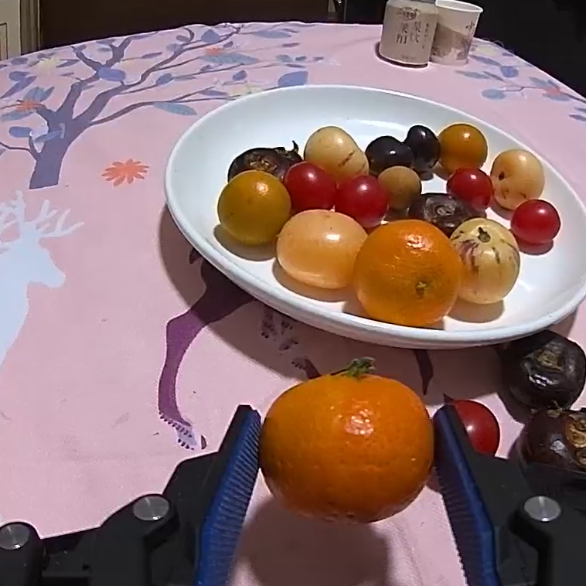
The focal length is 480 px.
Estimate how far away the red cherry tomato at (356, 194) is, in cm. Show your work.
Physical span ≈ 2.9 cm
Endpoints: (339, 184), (385, 212)
Apparent span = √((385 - 339)² + (212 - 184)²) = 54 px
Distance from the camera = focal length × physical span / apparent span = 480 × 2.9 / 54 = 25.8 cm
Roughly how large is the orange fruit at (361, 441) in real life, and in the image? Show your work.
Physical span ≈ 4.4 cm
Endpoints: (266, 483), (427, 414)
Apparent span = √((427 - 266)² + (483 - 414)²) = 175 px
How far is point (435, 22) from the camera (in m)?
0.505
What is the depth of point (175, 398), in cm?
18.6
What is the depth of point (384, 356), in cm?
21.5
